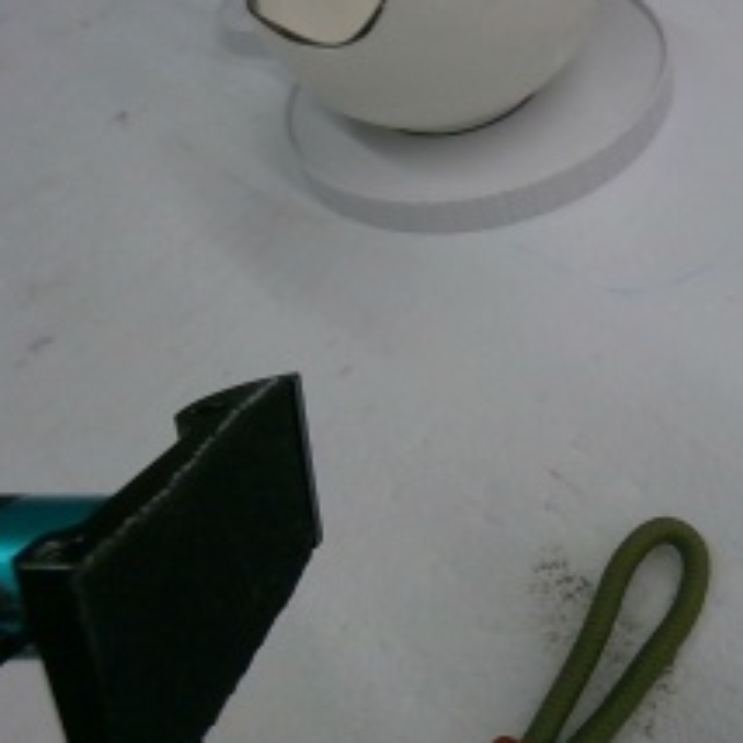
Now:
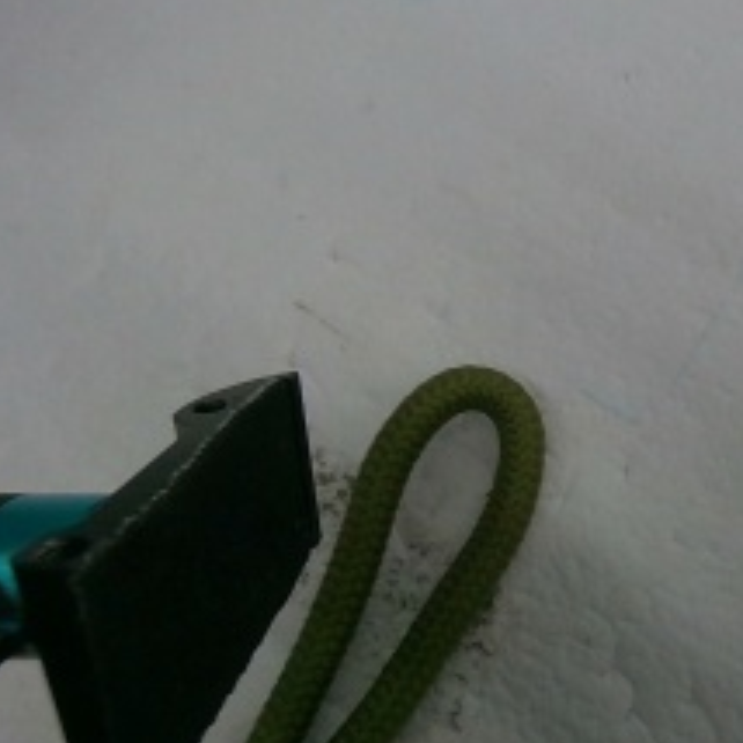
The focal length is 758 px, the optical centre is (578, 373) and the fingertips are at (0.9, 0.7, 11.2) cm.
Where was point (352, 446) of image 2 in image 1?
[586, 560]
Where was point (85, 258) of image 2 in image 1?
[415, 431]
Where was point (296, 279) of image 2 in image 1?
[551, 457]
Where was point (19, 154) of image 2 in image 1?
[374, 363]
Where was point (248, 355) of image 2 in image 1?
[519, 500]
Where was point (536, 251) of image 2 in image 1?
[701, 454]
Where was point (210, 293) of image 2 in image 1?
[495, 460]
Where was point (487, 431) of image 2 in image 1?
[674, 557]
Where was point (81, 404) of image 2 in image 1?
[411, 520]
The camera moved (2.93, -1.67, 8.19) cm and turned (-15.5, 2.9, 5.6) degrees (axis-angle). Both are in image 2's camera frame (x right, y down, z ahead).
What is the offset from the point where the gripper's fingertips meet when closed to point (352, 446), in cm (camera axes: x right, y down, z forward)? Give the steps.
In image 1: (586, 560)
Lens distortion: small
Without the rotation = (586, 560) rotated by (15.5, -2.9, -5.6) degrees = (556, 352)
Disparity in x = 556 − 352 = 204 px
Pixels from centre = 556 − 578 = -22 px
Depth = (focal length × move right − pixels from centre × move ahead) ÷ disparity = (758 × 2.93 − (-22) × 8.19) ÷ 204 = (2220.94 − (-180.18)) ÷ 204 = 2401.12 ÷ 204 = 11.8 cm
Right of the camera = (x − centre x) × depth ÷ focal length = (352 − 578) × 11.8 ÷ 758 = -3.5 cm
Down from the camera = (y − centre y) × depth ÷ focal length = (446 − 373) × 11.8 ÷ 758 = 1.1 cm
From the fingertips = (right, down, depth) − fingertips = (-3.5, 1.1, 11.8) − (0.9, 0.7, 11.2) = (-4.4, 0.4, 0.6) cm
Between the fingers? maybe
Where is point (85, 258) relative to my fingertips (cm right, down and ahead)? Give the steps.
In image 1: (415, 431)
Lens distortion: small
Without the rotation = (415, 431) rotated by (15.5, -2.9, -5.6) degrees = (368, 242)
Disparity in x = 368 − 85 = 283 px
Pixels from centre = 368 − 578 = -210 px
Depth = (focal length × move right − pixels from centre × move ahead) ÷ disparity = (758 × 2.93 − (-210) × 8.19) ÷ 283 = (2220.94 − (-1719.9)) ÷ 283 = 3940.84 ÷ 283 = 13.9 cm
Right of the camera ≈ -9.2 cm
Down from the camera ≈ -2.1 cm
From the fingertips = (right, down, depth) − fingertips = (-9.2, -2.1, 13.9) − (0.9, 0.7, 11.2) = (-10.1, -2.8, 2.7) cm
Between the fingers? no
